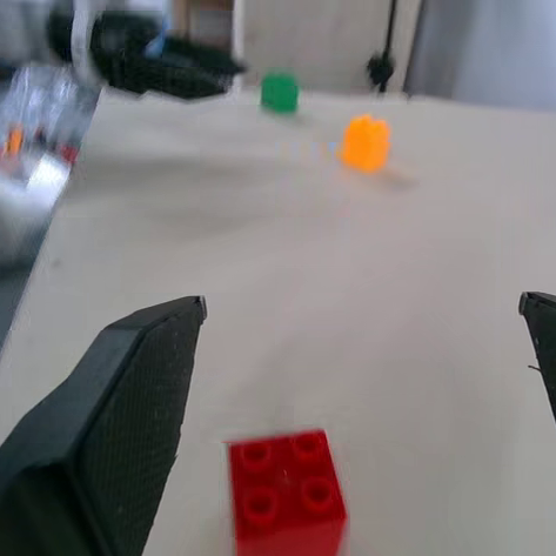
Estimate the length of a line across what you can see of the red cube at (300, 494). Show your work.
True span ≈ 3.0 cm
Opposite edges: (232, 499), (341, 491)
Span in pixels = sqrt((341 - 232)^2 + (499 - 491)^2) = 109 px
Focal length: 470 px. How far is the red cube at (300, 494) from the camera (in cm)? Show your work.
Depth = focal length * true span / span in pixels = 470 * 3.0 / 109 = 12.9 cm
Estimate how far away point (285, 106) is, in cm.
54.9
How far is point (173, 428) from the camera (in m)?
0.08
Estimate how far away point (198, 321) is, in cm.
10.3
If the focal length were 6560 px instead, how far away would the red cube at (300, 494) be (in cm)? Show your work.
Depth = focal length * true span / span in pixels = 6560 * 3.0 / 109 = 180.6 cm
